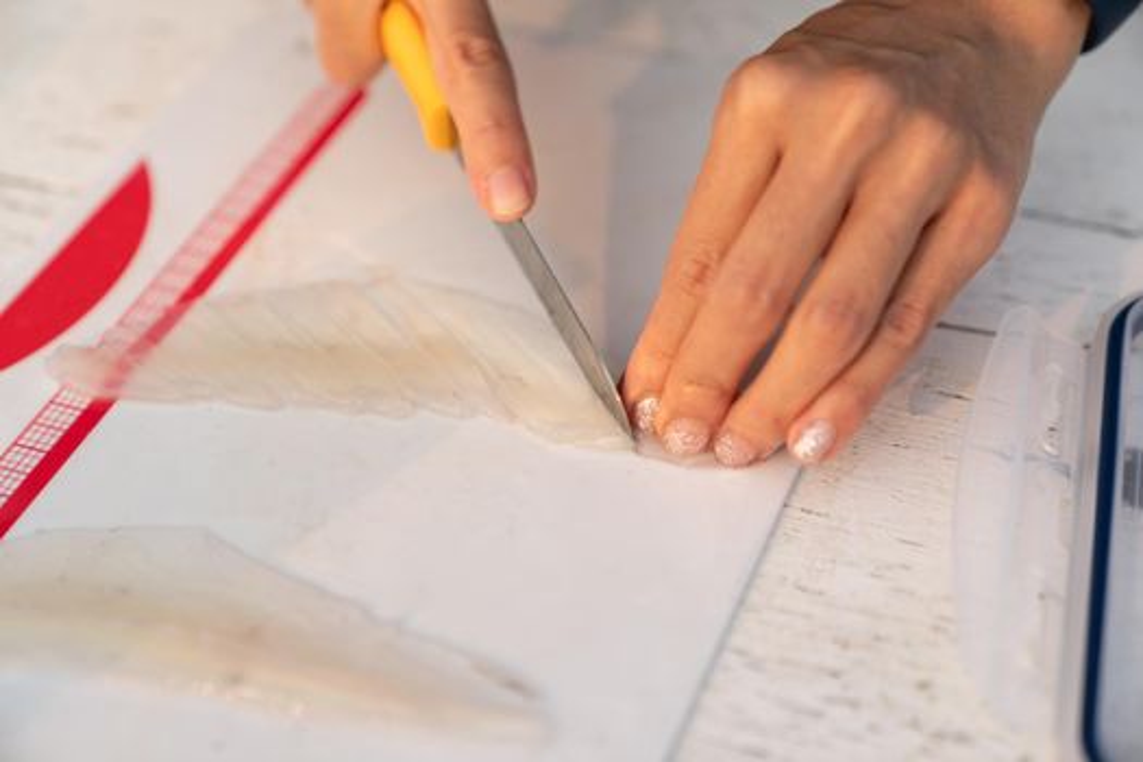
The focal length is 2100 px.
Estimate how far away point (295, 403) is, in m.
0.571
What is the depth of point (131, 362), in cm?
58.5
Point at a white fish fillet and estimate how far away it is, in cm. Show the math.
Position in the image: (360, 360)
Endpoints: (64, 347), (578, 369)
Apparent size = √((578 - 64)² + (369 - 347)²) = 514 px
Real size ≈ 14.3 cm
Depth = focal length · real size / apparent size = 2100 · 14.3 / 514 = 58.4 cm
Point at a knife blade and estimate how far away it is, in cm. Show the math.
Position in the image: (564, 318)
Endpoints: (510, 223), (632, 438)
Apparent size = √((632 - 510)² + (438 - 223)²) = 247 px
Real size ≈ 6.6 cm
Depth = focal length · real size / apparent size = 2100 · 6.6 / 247 = 56.1 cm
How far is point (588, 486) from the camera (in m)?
0.548
